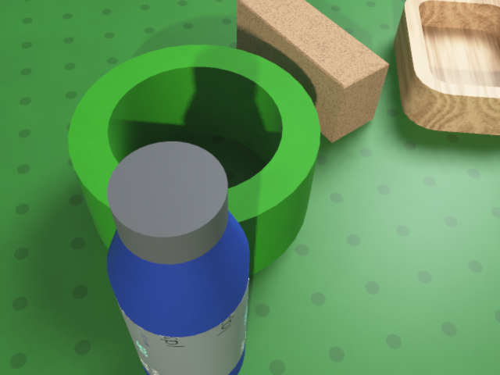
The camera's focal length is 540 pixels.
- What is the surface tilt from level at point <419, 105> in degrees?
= 90
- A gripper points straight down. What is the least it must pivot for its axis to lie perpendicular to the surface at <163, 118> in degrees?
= 90
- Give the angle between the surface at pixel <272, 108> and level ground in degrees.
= 90
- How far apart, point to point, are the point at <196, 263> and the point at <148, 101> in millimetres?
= 141
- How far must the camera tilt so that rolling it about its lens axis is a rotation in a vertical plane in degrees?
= 53
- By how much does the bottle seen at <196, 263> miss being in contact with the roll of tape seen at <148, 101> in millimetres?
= 6
